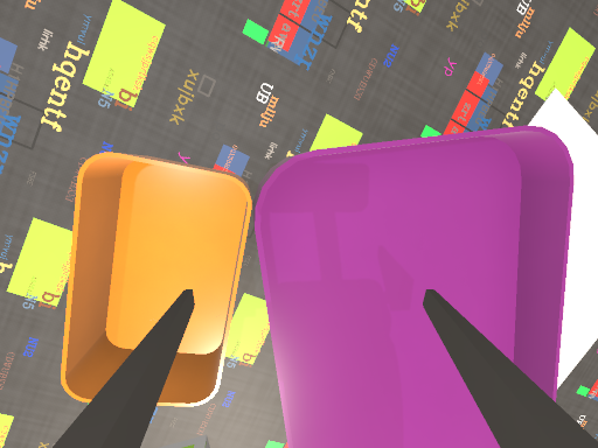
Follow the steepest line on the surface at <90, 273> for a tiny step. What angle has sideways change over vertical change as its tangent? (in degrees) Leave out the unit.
0

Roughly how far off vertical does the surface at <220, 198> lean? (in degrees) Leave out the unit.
90

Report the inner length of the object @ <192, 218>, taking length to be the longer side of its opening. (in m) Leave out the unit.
0.14

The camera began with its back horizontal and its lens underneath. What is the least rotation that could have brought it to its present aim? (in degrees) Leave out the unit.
15

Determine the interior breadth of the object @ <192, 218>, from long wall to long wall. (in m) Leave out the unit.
0.09

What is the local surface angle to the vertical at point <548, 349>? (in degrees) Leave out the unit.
0

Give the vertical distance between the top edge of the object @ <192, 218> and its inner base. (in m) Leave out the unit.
0.05

